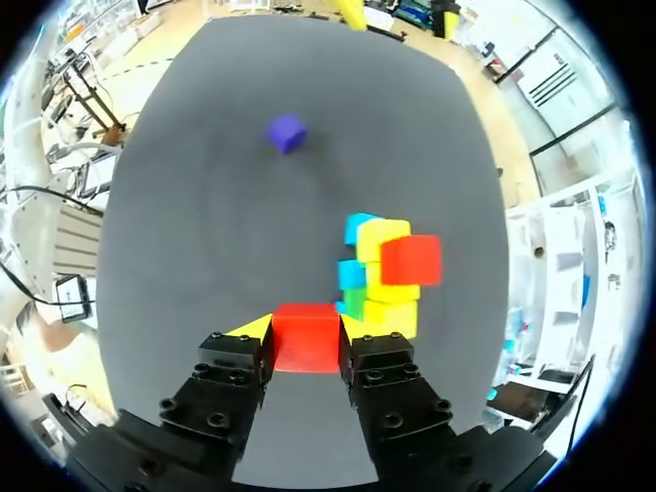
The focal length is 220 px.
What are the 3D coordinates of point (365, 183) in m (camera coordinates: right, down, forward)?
(0.061, -0.066, 0.250)

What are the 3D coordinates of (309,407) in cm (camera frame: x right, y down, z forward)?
(-0.6, 19.5, 19.4)

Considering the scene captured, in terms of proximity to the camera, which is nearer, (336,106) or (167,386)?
(167,386)

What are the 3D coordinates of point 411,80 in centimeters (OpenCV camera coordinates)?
(19.3, -31.4, 31.2)

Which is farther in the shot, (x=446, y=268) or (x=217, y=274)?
(x=446, y=268)

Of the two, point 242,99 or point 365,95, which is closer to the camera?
point 242,99

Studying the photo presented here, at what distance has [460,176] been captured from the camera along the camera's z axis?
287mm

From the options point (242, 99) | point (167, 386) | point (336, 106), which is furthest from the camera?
point (336, 106)

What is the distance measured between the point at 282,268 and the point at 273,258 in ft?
0.04

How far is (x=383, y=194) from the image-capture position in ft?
0.83

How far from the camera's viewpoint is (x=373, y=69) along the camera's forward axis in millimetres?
297

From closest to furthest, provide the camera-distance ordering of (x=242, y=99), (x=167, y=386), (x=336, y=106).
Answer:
(x=167, y=386), (x=242, y=99), (x=336, y=106)

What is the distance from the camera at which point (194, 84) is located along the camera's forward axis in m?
0.23

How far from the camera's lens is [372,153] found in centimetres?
26.0

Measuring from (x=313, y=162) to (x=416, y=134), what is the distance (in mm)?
181

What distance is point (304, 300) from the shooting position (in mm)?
216

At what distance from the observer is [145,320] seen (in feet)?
0.58

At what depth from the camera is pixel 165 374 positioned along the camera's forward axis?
0.557 ft

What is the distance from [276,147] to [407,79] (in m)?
0.32

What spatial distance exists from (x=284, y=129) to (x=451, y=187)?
25.5cm

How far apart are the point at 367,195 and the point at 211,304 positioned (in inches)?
8.34

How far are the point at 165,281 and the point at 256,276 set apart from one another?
0.344ft

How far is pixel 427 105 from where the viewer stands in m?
0.31
